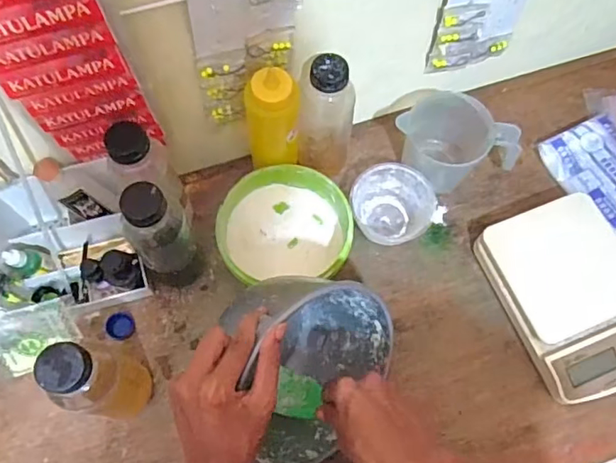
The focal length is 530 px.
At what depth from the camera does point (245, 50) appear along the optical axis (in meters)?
0.533

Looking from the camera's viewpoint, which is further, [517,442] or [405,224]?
[405,224]

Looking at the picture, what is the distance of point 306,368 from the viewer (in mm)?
619

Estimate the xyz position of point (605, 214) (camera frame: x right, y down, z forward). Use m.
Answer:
(0.372, -0.021, 0.667)

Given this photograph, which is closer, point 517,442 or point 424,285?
point 517,442

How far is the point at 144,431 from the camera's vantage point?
23.39 inches

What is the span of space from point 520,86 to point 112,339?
64.1 cm

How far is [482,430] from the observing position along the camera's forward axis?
600mm

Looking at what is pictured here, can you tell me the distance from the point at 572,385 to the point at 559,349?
40 mm

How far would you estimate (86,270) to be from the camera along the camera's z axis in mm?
603

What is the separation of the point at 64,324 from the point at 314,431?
0.959 ft

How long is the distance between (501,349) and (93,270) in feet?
1.580

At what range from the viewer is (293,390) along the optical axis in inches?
22.99

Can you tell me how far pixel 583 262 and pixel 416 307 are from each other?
0.654ft

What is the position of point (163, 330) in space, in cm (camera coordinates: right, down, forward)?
(-17.1, 11.7, 63.1)

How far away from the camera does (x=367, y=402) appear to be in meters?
0.448

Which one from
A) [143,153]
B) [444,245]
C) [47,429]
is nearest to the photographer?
[143,153]

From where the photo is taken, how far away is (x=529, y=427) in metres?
0.594

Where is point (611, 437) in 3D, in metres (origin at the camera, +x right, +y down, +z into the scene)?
(0.338, 0.229, 0.595)

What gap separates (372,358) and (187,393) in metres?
0.232

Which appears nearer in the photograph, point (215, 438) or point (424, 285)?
point (215, 438)

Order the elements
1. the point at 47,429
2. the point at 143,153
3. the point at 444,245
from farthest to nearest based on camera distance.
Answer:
1. the point at 444,245
2. the point at 47,429
3. the point at 143,153

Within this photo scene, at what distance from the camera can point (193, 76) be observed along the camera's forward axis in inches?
21.71
